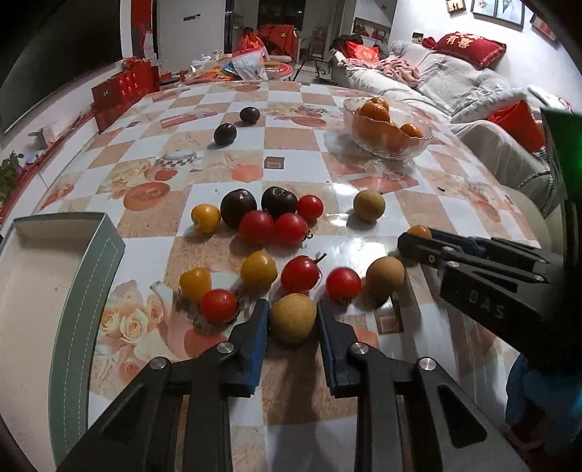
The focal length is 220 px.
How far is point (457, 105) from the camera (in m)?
1.01
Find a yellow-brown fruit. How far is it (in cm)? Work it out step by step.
Position in the image: (291, 318)
Edges: (269, 316), (315, 321)
Size in pixels = sqrt((315 - 269)^2 + (321 - 316)^2) = 46 px
Real size: about 2.3 cm
Distance from the camera = focal length * real size / size in pixels = 220 * 2.3 / 46 = 11.0 cm
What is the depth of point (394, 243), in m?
0.17
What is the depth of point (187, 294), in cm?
11.9
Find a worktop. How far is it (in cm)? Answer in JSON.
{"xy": [327, 439], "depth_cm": 8.7}
